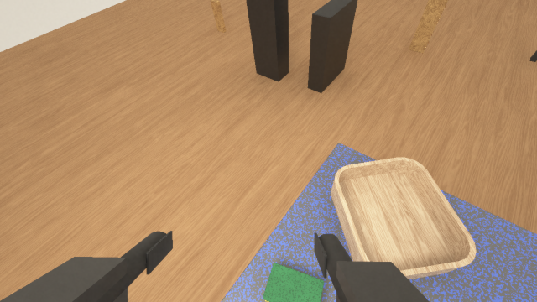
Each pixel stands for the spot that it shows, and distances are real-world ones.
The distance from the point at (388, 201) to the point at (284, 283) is 29.6 cm.
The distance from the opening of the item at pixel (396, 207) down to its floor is 5.3 cm.
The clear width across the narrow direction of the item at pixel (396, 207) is 19.0 cm.
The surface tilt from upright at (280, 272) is 90°.
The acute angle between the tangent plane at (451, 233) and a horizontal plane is 90°.
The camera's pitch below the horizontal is 52°.
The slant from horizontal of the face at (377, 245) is 0°.
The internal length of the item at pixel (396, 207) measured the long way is 21.8 cm.
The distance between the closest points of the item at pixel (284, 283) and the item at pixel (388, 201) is 7.6 cm.
